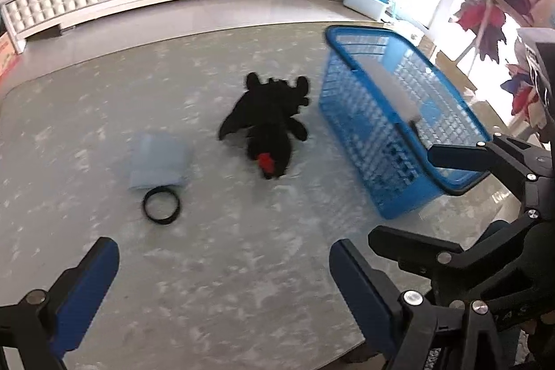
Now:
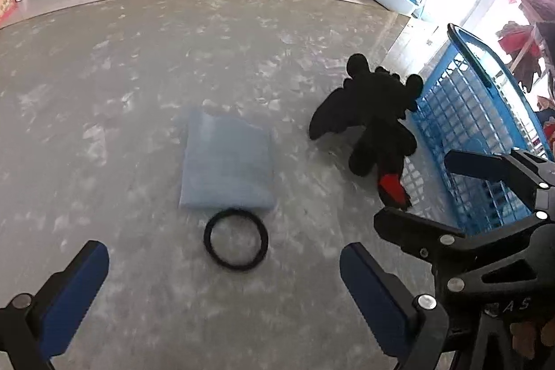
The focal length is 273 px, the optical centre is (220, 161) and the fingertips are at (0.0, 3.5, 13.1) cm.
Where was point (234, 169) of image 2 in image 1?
[161, 164]
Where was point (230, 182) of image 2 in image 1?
[157, 172]
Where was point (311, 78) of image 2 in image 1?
[227, 98]
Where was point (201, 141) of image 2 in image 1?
[142, 151]
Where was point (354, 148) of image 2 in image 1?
[248, 142]
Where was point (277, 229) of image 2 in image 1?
[188, 198]
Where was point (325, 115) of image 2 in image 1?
[230, 122]
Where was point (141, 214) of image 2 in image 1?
[108, 197]
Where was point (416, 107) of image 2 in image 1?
[312, 102]
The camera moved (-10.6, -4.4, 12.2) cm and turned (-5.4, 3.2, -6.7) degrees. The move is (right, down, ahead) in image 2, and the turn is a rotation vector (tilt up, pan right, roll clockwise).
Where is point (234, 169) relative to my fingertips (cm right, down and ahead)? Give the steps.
Same point in image 1: (161, 164)
Lens distortion: small
Corrected for the turn = (161, 164) rotated by (5.4, -3.2, 6.7) degrees = (146, 130)
Disparity in x = 146 − 234 = -88 px
Pixels from centre = 146 − 220 = -74 px
Depth = (focal length × move right − pixels from centre × move ahead) ÷ disparity = (273 × (-10.6) − (-74) × 12.2) ÷ (-88) = (-2893.8 − (-902.8)) ÷ (-88) = -1991 ÷ (-88) = 22.6 cm
Right of the camera = (x − centre x) × depth ÷ focal length = (234 − 220) × 22.6 ÷ 273 = 1.2 cm
Down from the camera = (y − centre y) × depth ÷ focal length = (169 − 161) × 22.6 ÷ 273 = 0.7 cm
Offset = (right, down, depth) − fingertips = (1.2, 0.7, 22.6) − (0.0, 3.5, 13.1) = (1.2, -2.8, 9.5) cm
Between the fingers? no
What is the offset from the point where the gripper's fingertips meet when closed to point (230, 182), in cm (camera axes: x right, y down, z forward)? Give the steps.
Same point in image 1: (157, 172)
Lens distortion: small
Corrected for the turn = (157, 172) rotated by (5.4, -3.2, 6.7) degrees = (141, 138)
Disparity in x = 141 − 230 = -89 px
Pixels from centre = 141 − 220 = -79 px
Depth = (focal length × move right − pixels from centre × move ahead) ÷ disparity = (273 × (-10.6) − (-79) × 12.2) ÷ (-89) = (-2893.8 − (-963.8)) ÷ (-89) = -1930 ÷ (-89) = 21.7 cm
Right of the camera = (x − centre x) × depth ÷ focal length = (230 − 220) × 21.7 ÷ 273 = 0.8 cm
Down from the camera = (y − centre y) × depth ÷ focal length = (182 − 161) × 21.7 ÷ 273 = 1.7 cm
Offset = (right, down, depth) − fingertips = (0.8, 1.7, 21.7) − (0.0, 3.5, 13.1) = (0.8, -1.8, 8.6) cm
Between the fingers? no
